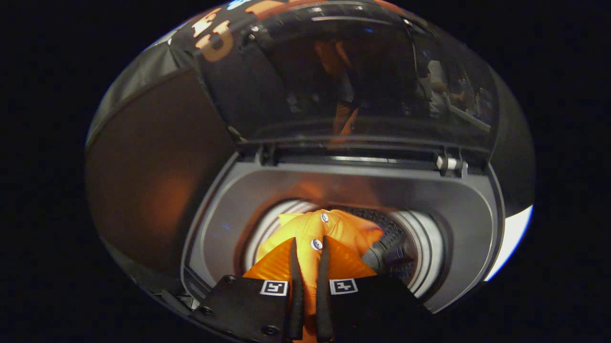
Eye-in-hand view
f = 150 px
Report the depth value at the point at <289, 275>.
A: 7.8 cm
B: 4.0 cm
A
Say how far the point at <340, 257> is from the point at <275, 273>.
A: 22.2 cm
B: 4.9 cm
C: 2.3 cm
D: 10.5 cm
B
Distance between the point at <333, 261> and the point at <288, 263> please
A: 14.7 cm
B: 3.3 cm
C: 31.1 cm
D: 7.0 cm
B
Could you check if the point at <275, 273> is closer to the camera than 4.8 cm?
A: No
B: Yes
A
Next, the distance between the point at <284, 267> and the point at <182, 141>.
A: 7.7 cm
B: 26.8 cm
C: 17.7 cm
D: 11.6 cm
B
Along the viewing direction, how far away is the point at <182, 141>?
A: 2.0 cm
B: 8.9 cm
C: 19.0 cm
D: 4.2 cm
C
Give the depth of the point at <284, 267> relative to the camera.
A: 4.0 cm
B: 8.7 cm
B
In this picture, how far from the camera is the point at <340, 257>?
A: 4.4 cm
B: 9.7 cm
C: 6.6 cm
B
